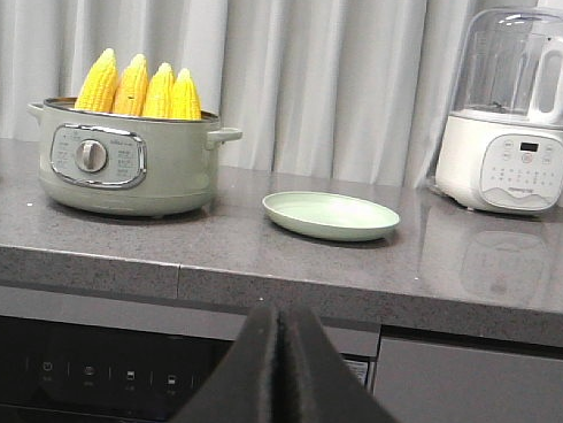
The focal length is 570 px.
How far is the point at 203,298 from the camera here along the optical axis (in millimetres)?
618

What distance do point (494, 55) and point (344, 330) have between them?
27.23 inches

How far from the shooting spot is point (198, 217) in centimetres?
79.9

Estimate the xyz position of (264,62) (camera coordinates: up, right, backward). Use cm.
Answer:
(30.7, -3.4, -118.3)

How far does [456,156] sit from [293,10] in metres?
0.437

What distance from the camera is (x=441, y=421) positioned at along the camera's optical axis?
0.659 m

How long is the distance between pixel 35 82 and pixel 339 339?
90.6 cm

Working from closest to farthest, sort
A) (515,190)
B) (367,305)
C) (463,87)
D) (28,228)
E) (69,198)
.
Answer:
1. (367,305)
2. (28,228)
3. (69,198)
4. (515,190)
5. (463,87)

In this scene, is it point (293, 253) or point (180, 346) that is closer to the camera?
point (180, 346)

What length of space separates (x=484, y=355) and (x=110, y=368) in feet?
1.369

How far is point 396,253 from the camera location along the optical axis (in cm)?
74.4

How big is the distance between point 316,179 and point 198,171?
0.482m

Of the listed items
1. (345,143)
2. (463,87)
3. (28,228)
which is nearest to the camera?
(28,228)

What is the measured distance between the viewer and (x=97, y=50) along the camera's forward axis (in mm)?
1185

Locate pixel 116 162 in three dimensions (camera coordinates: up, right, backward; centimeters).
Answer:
(5.9, -19.8, -69.4)

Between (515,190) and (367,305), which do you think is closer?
(367,305)

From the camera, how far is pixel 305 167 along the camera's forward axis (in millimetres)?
1233

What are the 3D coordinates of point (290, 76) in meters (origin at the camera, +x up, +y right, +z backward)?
(0.281, 0.018, -1.192)

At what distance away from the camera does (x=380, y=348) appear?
0.641 metres

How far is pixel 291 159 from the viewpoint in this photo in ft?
4.054

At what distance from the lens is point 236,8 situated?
1164mm

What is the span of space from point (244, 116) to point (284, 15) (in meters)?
0.221

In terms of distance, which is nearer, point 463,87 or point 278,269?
point 278,269
